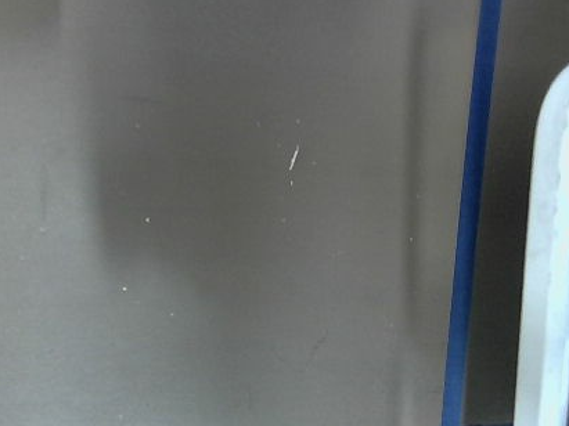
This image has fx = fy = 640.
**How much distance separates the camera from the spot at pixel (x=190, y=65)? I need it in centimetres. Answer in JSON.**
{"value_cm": 26.1}

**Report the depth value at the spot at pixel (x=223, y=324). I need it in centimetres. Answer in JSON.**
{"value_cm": 27.9}

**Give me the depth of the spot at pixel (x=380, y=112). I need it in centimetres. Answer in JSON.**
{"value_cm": 27.8}

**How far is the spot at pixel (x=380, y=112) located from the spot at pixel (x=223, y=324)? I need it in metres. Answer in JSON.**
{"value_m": 0.114}

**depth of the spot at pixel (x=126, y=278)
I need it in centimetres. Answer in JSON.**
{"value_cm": 26.9}

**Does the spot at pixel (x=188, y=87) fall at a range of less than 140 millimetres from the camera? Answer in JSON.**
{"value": false}

